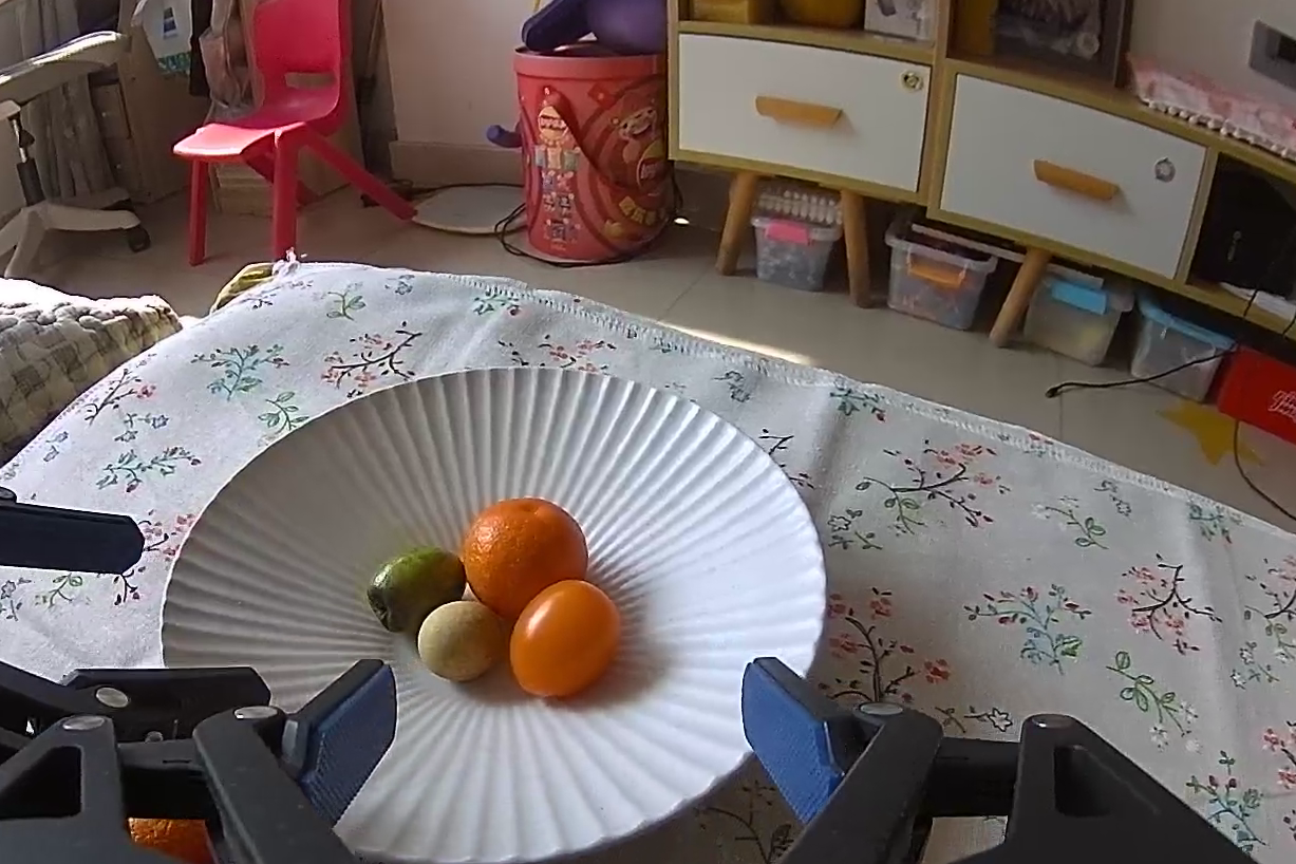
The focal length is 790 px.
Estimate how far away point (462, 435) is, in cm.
31.0
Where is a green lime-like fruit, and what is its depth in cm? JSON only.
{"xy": [418, 580], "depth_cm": 25.0}
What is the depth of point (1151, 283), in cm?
82.5
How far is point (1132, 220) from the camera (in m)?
0.790
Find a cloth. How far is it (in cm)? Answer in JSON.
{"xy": [1006, 575], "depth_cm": 28.0}
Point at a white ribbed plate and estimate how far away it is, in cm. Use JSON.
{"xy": [700, 537], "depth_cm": 26.4}
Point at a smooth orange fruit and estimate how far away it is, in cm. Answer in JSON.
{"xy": [524, 546], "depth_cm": 24.5}
